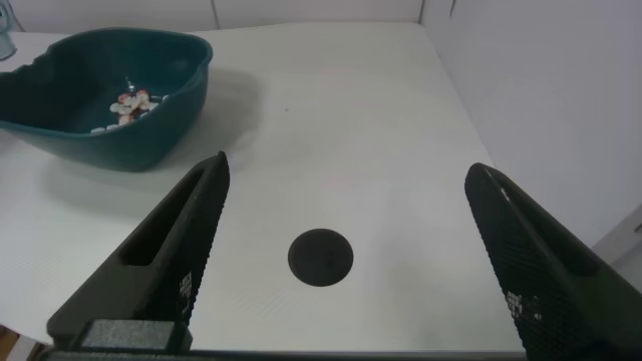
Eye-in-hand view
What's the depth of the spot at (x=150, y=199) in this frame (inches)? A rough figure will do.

approximately 14 inches

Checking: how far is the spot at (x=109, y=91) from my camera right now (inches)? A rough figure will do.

approximately 18 inches

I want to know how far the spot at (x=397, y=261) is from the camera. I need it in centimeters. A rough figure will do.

approximately 29 centimeters

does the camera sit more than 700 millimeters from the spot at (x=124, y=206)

no

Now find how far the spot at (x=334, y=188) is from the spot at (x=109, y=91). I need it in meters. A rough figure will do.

approximately 0.35 meters

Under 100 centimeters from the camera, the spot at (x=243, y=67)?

yes

